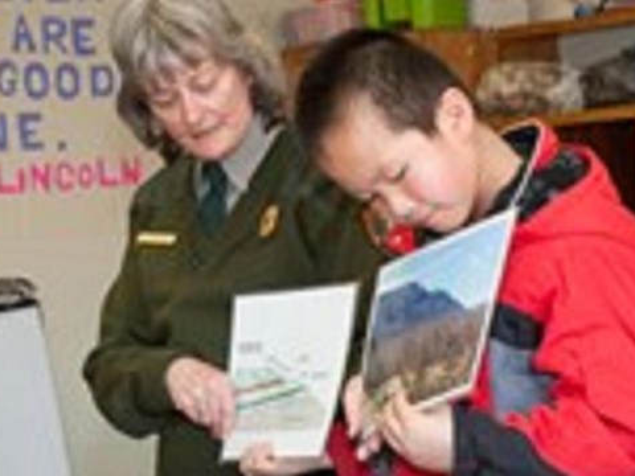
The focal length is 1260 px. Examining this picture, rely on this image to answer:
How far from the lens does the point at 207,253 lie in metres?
1.40

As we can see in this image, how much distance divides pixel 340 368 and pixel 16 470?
119 centimetres

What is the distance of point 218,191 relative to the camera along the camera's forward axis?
1.44 m

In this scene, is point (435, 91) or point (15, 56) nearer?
point (435, 91)

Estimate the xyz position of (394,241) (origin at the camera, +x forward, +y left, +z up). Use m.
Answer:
(1.16, -0.07, 0.00)

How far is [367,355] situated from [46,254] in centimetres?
182

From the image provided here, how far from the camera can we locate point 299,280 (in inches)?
52.6

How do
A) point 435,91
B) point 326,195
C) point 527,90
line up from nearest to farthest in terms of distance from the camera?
point 435,91, point 326,195, point 527,90

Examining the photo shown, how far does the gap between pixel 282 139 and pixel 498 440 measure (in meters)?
0.58

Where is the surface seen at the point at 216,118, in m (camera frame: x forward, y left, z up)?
(1.36, 0.11, 0.13)

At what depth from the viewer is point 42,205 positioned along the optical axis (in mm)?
2771

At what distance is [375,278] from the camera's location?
1208 millimetres

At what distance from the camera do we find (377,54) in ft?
3.39

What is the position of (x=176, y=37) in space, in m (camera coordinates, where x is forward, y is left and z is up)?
(1.36, 0.15, 0.22)

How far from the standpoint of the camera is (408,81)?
3.34 ft

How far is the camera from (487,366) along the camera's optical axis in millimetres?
979

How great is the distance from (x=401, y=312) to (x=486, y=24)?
2019mm

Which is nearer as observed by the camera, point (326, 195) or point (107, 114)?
point (326, 195)

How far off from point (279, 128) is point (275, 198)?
9 centimetres

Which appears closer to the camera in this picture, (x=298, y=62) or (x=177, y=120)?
(x=177, y=120)

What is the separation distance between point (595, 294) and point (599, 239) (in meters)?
0.05

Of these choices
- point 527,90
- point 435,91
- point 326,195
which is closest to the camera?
point 435,91

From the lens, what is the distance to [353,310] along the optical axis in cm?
116
